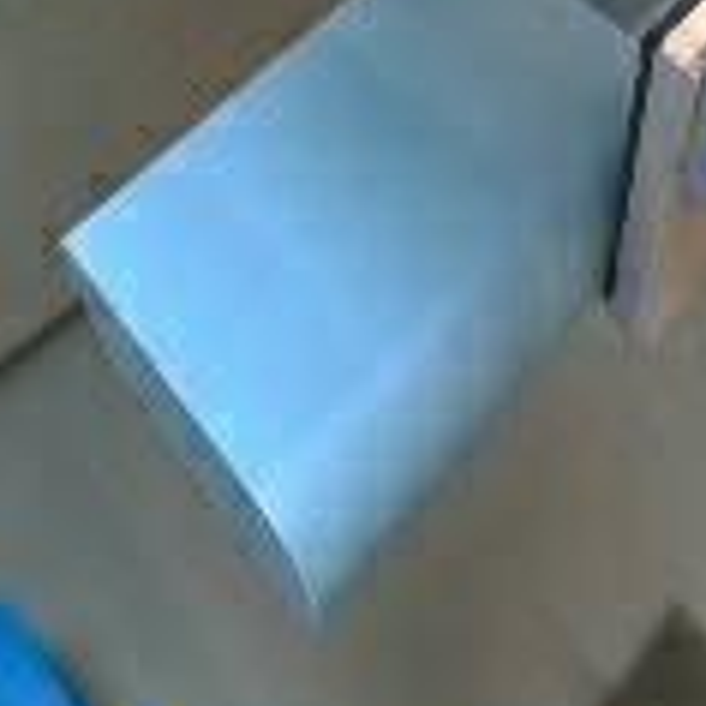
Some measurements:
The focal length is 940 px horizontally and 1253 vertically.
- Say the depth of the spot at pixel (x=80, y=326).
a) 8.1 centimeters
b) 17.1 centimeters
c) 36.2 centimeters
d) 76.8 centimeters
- c
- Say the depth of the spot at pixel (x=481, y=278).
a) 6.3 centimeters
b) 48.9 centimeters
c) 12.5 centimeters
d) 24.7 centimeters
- c
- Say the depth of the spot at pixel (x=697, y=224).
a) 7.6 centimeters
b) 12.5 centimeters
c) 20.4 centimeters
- b
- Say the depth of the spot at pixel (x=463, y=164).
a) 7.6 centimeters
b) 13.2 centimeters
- b
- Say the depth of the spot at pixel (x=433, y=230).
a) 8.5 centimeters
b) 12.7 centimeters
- b
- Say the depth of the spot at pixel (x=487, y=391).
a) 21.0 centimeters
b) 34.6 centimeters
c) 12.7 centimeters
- c
